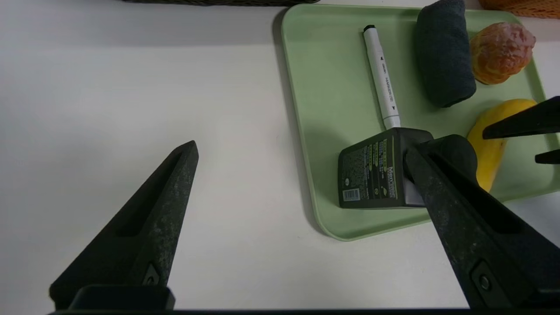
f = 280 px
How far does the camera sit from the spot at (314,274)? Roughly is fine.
approximately 28cm

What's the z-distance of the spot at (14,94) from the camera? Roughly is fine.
approximately 24cm

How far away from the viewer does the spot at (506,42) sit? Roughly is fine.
approximately 35cm

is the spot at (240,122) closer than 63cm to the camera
yep

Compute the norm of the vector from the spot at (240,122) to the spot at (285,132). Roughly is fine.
approximately 5cm

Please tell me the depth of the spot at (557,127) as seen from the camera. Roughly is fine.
approximately 24cm

